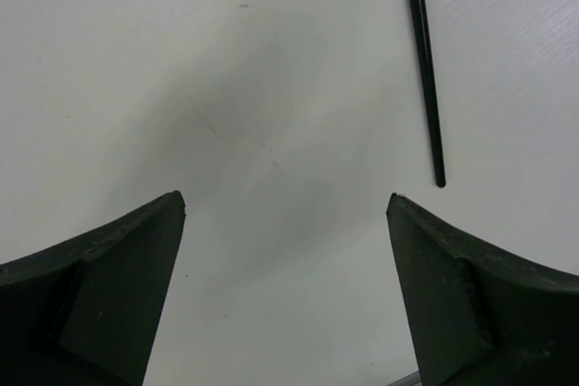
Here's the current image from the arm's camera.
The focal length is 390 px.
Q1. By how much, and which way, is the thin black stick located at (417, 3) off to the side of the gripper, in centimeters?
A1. right: 6.4 centimetres

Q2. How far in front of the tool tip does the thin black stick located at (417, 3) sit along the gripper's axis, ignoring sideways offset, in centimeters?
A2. about 9.7 centimetres

